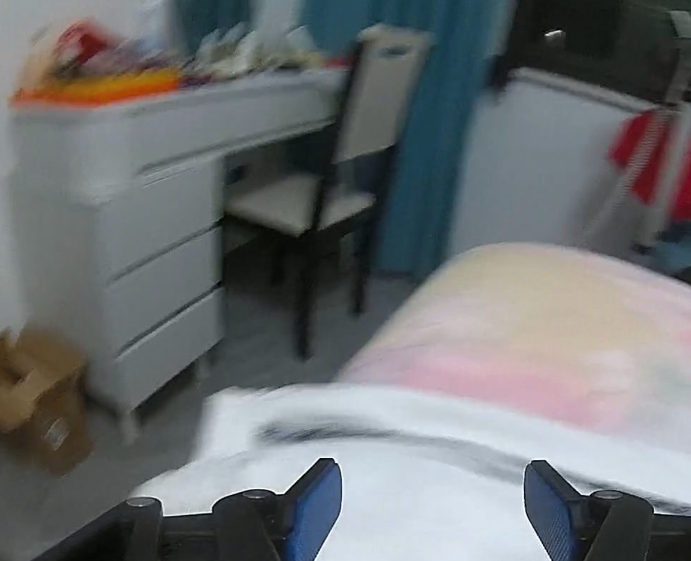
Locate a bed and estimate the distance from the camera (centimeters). (x=608, y=338), 60 cm
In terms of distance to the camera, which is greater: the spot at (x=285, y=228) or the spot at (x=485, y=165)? spot at (x=485, y=165)
